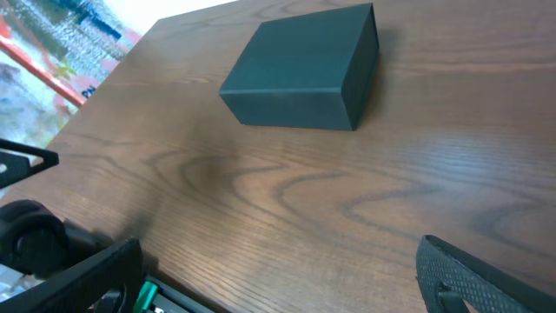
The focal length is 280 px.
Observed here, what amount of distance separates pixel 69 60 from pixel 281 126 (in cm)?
102.6

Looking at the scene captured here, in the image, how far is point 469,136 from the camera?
1.078 feet

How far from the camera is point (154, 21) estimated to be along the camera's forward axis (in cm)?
112.0

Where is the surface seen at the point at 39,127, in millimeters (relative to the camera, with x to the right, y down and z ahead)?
(-856, -101, 1011)

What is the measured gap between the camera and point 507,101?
333 millimetres

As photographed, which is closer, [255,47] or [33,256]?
[33,256]

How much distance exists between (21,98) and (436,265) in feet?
4.255

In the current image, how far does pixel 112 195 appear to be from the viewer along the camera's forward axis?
0.554m

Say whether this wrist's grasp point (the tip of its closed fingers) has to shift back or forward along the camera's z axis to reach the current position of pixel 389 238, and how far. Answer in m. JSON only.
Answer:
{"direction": "forward", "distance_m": 0.208}

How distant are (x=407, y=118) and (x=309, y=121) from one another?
0.434ft

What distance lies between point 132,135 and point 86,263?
0.644 meters

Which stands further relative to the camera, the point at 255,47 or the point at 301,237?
the point at 255,47

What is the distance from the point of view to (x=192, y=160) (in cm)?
51.1

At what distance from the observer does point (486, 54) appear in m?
0.382

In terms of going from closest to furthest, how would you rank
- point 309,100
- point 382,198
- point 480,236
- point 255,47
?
point 480,236
point 382,198
point 309,100
point 255,47

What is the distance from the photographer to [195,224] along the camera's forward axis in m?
0.425

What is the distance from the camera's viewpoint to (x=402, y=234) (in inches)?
11.81

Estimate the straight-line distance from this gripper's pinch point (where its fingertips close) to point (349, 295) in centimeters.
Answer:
23.5

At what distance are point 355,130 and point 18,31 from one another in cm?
116.8

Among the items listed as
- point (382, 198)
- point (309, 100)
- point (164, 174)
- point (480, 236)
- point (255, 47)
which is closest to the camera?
point (480, 236)

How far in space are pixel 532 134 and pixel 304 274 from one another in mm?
292

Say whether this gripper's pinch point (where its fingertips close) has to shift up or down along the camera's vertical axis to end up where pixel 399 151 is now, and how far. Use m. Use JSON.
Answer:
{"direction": "up", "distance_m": 0.039}

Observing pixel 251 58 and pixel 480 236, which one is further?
pixel 251 58

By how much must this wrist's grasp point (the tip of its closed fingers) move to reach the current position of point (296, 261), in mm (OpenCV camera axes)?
(25, 90, 236)

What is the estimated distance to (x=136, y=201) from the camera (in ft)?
1.683

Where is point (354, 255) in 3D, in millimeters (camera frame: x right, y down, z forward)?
(87, 110, 308)

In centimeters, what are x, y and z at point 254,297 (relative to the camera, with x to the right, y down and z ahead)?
(-2.4, 16.6, 32.7)
